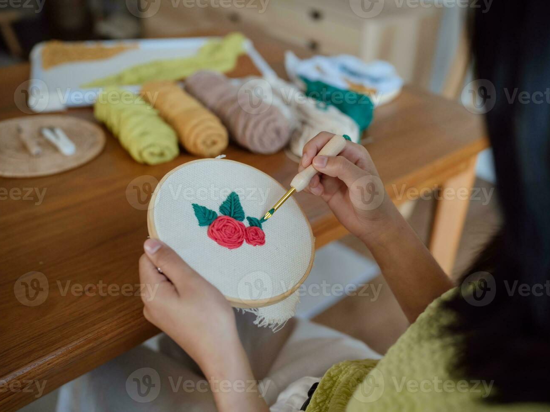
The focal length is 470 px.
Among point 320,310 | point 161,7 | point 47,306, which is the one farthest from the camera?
point 161,7

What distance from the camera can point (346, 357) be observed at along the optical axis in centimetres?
77

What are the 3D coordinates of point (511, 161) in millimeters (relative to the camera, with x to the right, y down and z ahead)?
(200, -38, 393)

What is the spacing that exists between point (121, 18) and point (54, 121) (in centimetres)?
271

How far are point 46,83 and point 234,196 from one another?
72 centimetres

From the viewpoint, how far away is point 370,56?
2.02m

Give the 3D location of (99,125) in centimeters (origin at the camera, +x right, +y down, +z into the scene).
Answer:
(-37, -17, 99)

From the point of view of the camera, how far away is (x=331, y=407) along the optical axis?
1.94 feet

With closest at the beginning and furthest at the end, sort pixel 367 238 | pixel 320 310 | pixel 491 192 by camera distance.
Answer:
pixel 491 192, pixel 367 238, pixel 320 310

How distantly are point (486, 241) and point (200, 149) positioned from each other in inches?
20.4

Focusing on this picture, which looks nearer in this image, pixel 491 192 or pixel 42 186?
pixel 491 192

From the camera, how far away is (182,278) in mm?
520

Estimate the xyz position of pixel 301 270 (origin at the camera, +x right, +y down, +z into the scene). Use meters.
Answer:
(0.04, 0.08, 0.61)

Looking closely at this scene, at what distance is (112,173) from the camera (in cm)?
85

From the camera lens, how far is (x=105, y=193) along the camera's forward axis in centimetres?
80

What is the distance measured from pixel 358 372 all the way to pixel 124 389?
35cm

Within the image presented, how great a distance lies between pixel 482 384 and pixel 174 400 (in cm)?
44

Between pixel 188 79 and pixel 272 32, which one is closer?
pixel 188 79

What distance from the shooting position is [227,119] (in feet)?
3.01

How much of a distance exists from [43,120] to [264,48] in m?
0.71

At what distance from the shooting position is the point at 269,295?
1.85 feet

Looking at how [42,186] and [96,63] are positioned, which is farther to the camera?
[96,63]

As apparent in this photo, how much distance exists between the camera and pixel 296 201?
683 millimetres
